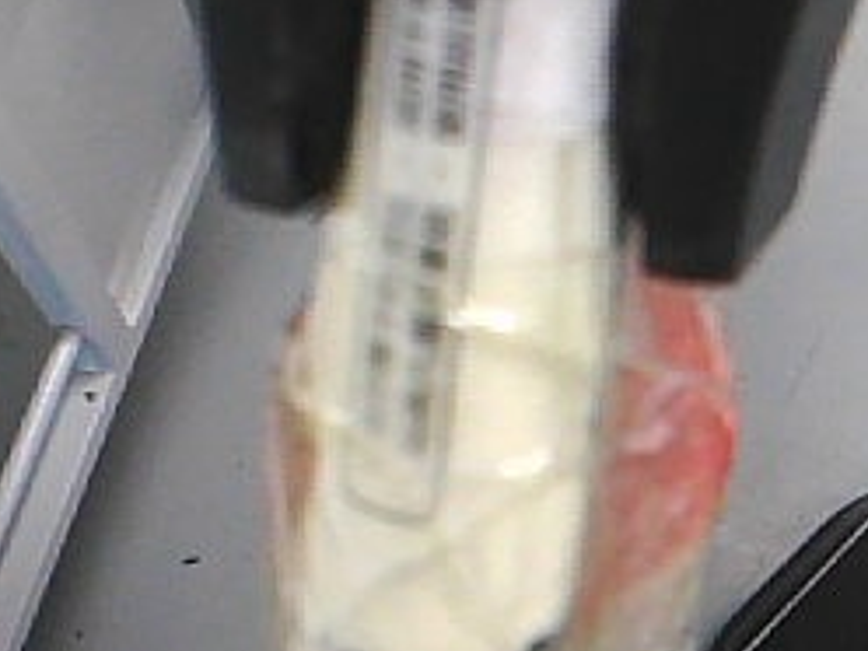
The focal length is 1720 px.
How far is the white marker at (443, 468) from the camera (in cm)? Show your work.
True span ≈ 1.5 cm
Edge pixels: (310, 447), (590, 493)
Apparent span = sqrt((590 - 310)^2 + (493 - 447)^2) = 284 px
Depth = focal length * true span / apparent span = 1720 * 1.5 / 284 = 9.1 cm
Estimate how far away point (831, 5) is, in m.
0.079
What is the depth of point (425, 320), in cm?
8.6
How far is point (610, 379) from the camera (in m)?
0.090
